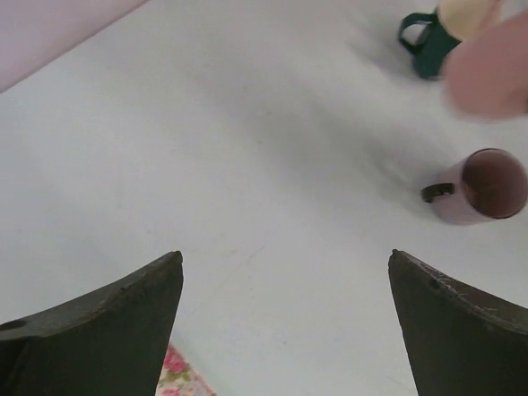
**Question:** Would lifting the handle located at <437, 190> straight up in the picture leave it on the left side of the image?
**Answer:** no

**Question:** To move the handle located at <437, 190> toward the middle of the image, do I slide it right or left?
**Answer:** left

**Question:** Splitting the image down the middle and listing items per half, on which half's list, left or right, does the pink mug located at <485, 188> not appear?
**Answer:** left

